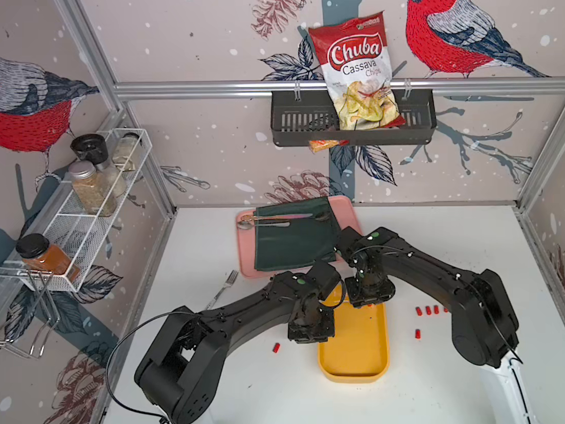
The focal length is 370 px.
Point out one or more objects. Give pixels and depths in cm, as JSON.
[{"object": "long gold colourful spoon", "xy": [247, 216], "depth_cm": 120.7}, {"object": "fork with white handle", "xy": [230, 280], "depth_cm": 105.2}, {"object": "dark green cloth napkin", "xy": [273, 245], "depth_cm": 112.2}, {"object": "small silver spoon", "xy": [243, 224], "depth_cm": 116.6}]
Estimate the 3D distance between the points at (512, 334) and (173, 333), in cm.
50.8
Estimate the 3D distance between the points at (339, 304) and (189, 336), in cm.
33.4
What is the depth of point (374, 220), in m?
1.201
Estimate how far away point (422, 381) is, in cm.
86.6
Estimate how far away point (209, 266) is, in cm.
108.1
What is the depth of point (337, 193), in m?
1.250
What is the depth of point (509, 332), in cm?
58.4
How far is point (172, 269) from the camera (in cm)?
108.0
